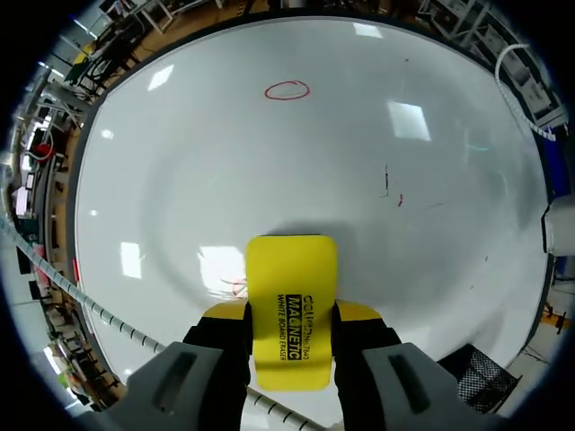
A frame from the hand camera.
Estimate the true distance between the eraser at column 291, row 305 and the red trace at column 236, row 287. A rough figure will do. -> Approximately 2 inches.
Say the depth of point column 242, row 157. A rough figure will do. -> Approximately 5 inches.
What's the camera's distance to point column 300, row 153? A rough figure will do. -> Approximately 5 inches.
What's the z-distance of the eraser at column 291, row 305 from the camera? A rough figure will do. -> Approximately 4 inches.
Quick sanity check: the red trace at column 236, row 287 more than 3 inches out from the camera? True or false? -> True.
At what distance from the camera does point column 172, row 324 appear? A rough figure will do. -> Approximately 5 inches.
